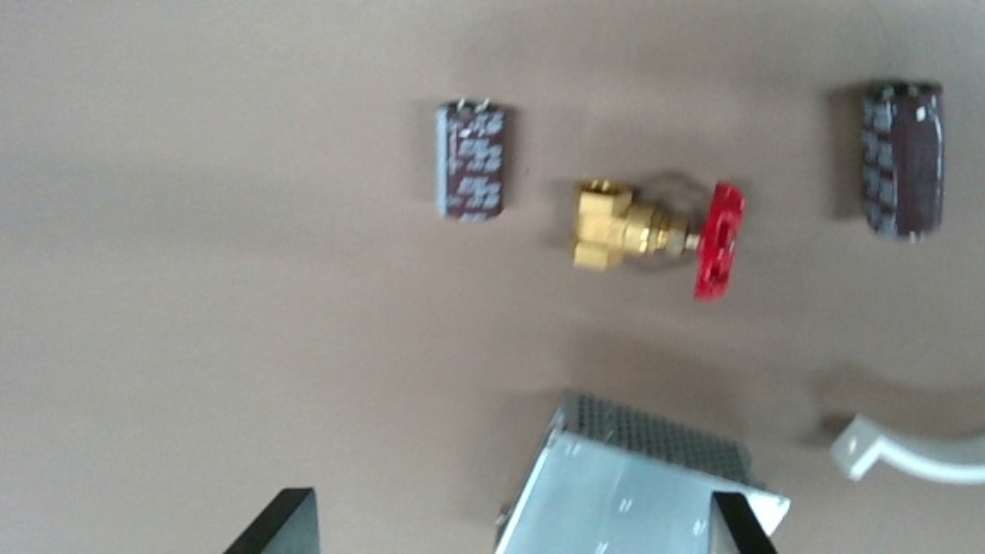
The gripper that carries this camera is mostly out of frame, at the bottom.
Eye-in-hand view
The dark brown capacitor at (x=901, y=127) sits 222 mm from the gripper's fingertips.
The red handle sits 161 mm from the gripper's fingertips.
The metal box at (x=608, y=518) sits 195 mm from the gripper's fingertips.
The brass valve sits 157 mm from the gripper's fingertips.
